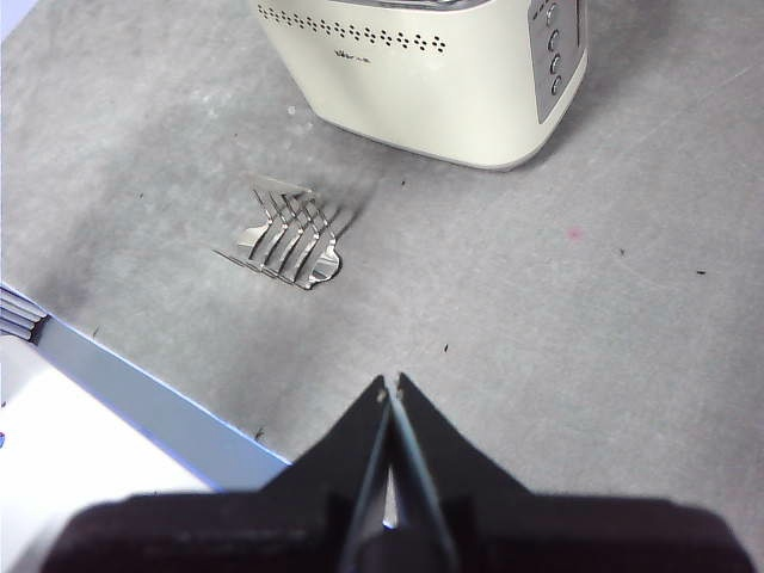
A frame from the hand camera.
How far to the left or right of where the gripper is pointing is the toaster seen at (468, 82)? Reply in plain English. Looks like 5.2 cm right.
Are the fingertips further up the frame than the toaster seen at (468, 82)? No.
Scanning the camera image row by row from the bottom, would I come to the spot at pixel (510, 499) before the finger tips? Yes.
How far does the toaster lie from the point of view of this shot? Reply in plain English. Looks like 36.5 cm.
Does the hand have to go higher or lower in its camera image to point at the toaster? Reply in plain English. Looks like up.
